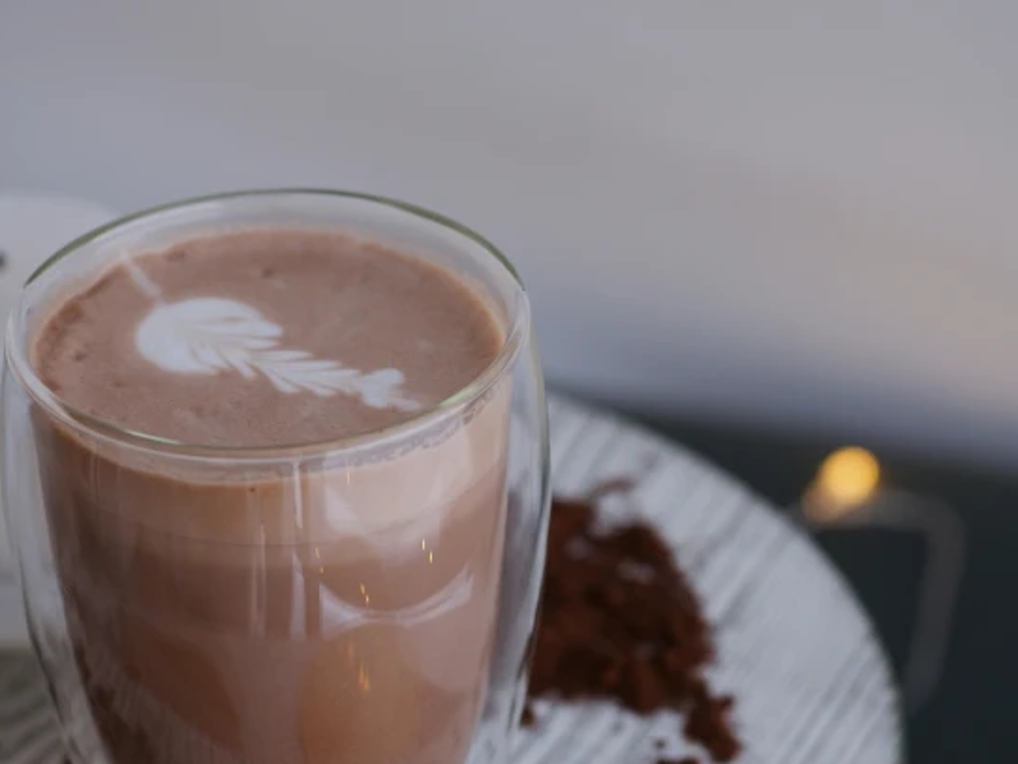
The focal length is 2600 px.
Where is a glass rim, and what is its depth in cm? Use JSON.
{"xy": [273, 451], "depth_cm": 37.5}
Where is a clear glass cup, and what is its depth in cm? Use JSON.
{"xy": [284, 614], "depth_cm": 39.1}
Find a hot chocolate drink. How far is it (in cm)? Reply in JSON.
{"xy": [278, 545], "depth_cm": 38.4}
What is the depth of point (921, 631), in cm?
53.6
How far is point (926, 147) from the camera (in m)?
0.581
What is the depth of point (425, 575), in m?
0.399
